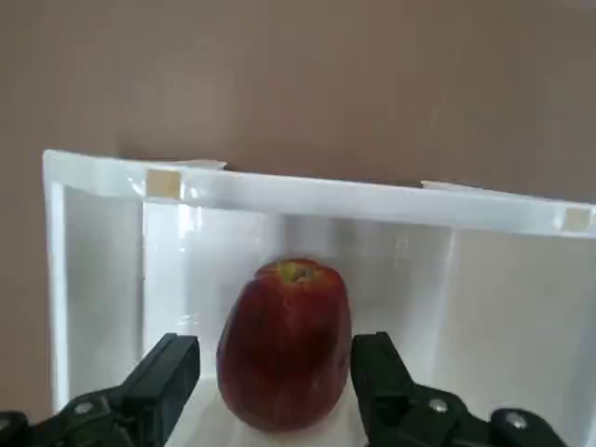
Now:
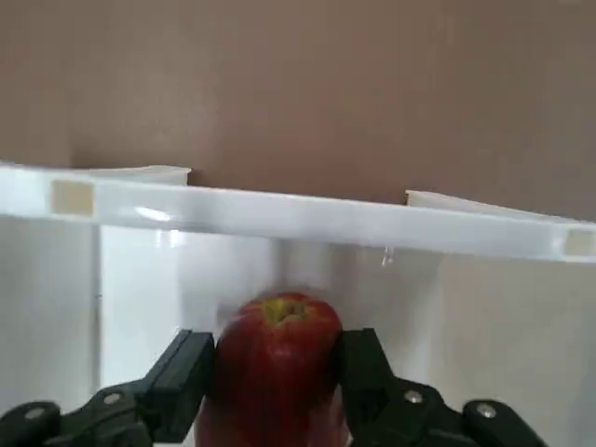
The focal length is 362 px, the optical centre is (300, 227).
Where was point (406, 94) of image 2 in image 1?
[419, 92]
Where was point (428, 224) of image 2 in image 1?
[451, 204]
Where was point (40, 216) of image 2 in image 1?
[136, 197]
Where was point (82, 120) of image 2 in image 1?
[126, 117]
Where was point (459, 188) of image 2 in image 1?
[467, 178]
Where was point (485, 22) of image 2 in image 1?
[492, 26]
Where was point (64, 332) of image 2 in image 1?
[113, 309]
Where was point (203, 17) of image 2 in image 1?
[236, 22]
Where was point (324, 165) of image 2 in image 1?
[345, 157]
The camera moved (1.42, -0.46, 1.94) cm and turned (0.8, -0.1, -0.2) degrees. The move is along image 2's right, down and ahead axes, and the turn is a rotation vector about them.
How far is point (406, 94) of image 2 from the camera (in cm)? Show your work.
In image 1: (419, 92)
Lens distortion: small
Without the rotation = (419, 92) rotated by (-0.8, 0.1, 0.2) degrees = (420, 98)
Parallax in x = 420 - 406 = 14 px
Pixels from centre = 420 - 300 = 120 px
Depth = (focal length · move right - pixels from centre · move ahead) / parallax = (362 · 1.42 - 120 · 1.94) / 14 = (514.04 - 232.8) / 14 = 281.24 / 14 = 20.1 cm
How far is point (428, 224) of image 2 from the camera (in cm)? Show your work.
In image 1: (451, 204)
Lens distortion: small
Without the rotation = (451, 204) rotated by (-0.8, 0.1, 0.2) degrees = (452, 210)
Parallax in x = 452 - 428 = 24 px
Pixels from centre = 452 - 300 = 152 px
Depth = (focal length · move right - pixels from centre · move ahead) / parallax = (362 · 1.42 - 152 · 1.94) / 24 = (514.04 - 294.88) / 24 = 219.16 / 24 = 9.1 cm
